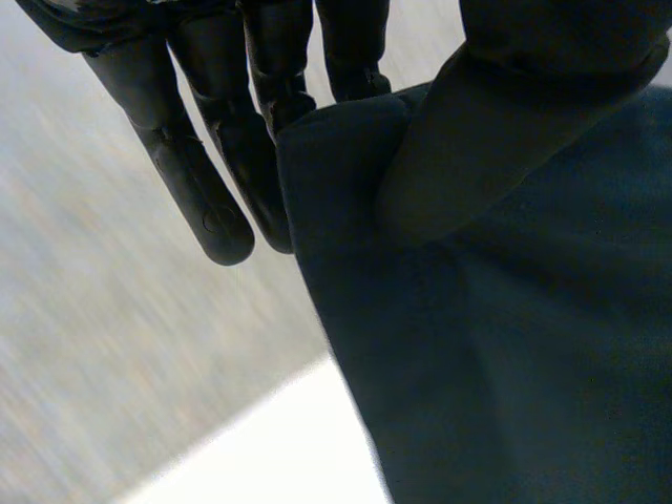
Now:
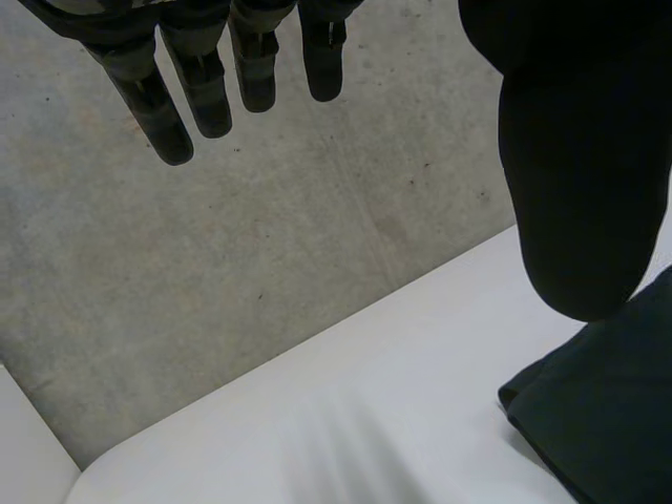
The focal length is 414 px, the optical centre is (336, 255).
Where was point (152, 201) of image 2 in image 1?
[99, 279]
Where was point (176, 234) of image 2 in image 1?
[126, 310]
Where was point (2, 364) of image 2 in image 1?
out of view
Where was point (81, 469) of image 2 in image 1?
out of view
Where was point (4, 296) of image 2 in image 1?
out of view
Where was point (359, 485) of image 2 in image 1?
out of view
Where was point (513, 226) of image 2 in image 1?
hidden
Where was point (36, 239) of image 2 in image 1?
out of view
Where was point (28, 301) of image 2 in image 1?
out of view
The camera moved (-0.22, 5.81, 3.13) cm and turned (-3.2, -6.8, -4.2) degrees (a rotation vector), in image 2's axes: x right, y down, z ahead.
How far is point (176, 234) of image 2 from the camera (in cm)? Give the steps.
In image 1: (126, 310)
Lens distortion: small
With the camera's turn undone = (126, 310) rotated by (3.2, 6.8, 4.2) degrees = (183, 272)
Disparity in y = 272 - 234 = 38 px
Pixels from centre = 272 - 255 = 17 px
Depth = (focal length * move down - pixels from centre * move ahead) / disparity = (414 * 5.81 - 17 * 3.13) / 38 = (2405.34 - 53.21) / 38 = 2352.13 / 38 = 61.9 cm
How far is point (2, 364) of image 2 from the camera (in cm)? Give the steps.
In image 1: out of view, so can't triangulate
Depth ≈ 56.9 cm
